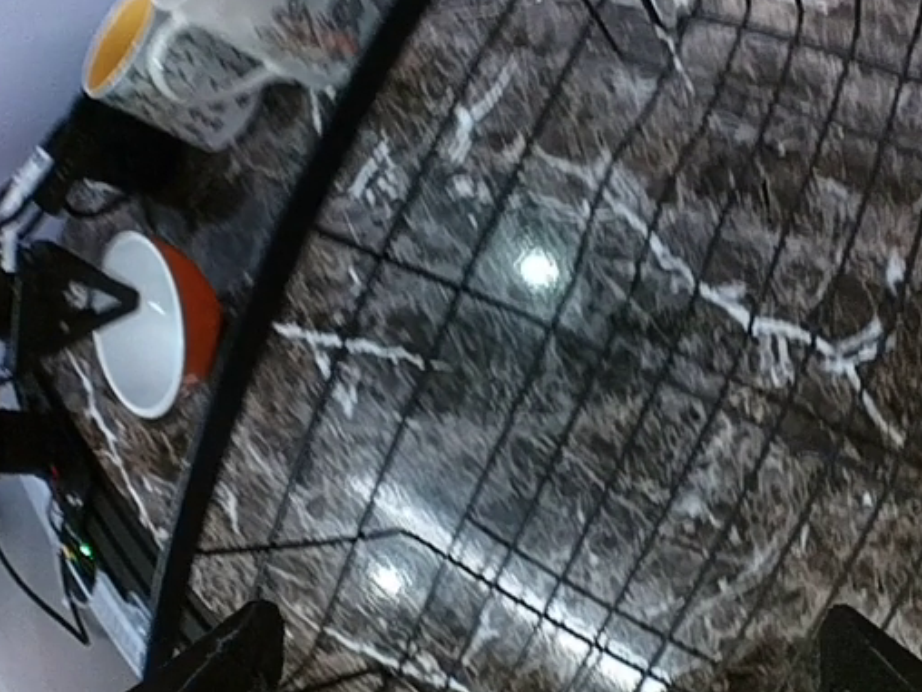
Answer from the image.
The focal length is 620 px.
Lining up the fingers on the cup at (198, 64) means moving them 213mm left and 100mm up.
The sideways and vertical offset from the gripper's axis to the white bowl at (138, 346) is 275mm left and 73mm down.
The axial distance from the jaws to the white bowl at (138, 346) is 254mm.
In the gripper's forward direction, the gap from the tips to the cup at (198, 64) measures 289mm.
